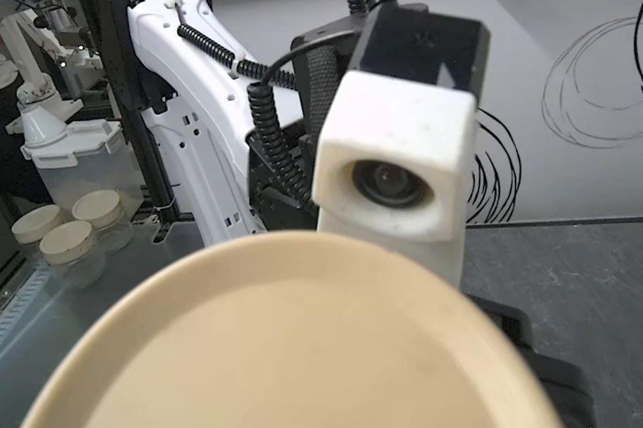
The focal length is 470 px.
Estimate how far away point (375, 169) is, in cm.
10.2
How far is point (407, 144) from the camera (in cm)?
9.3
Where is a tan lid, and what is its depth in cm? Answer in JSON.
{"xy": [43, 217], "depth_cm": 80.6}
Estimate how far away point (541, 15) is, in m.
0.656
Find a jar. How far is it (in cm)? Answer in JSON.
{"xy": [99, 208], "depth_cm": 80.4}
